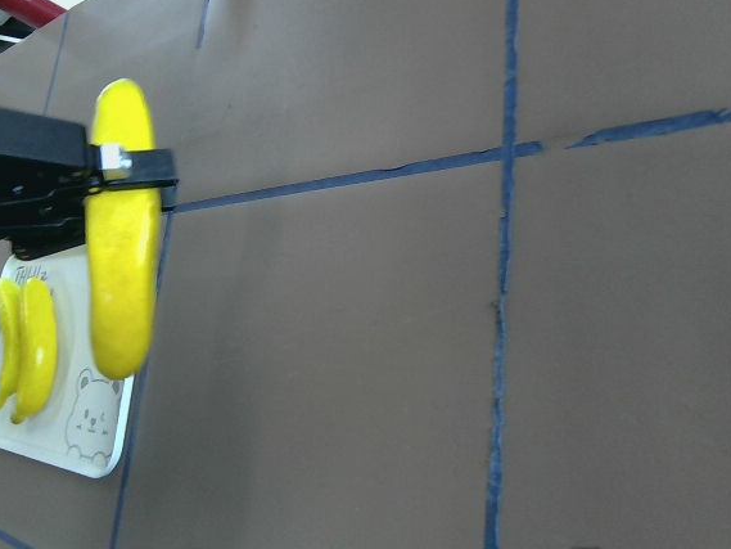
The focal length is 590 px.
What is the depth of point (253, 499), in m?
0.498
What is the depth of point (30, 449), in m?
0.742
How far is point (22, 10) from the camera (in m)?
1.156
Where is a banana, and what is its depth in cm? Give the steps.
Position in the image: (37, 324)
Edge pixels: (31, 414), (42, 281)
Span in the image = √((42 - 31)² + (414 - 281)²) = 133 px
Real span ≈ 17.4 cm
Distance = focal length · real span / span in the image = 590 · 17.4 / 133 = 77.2 cm
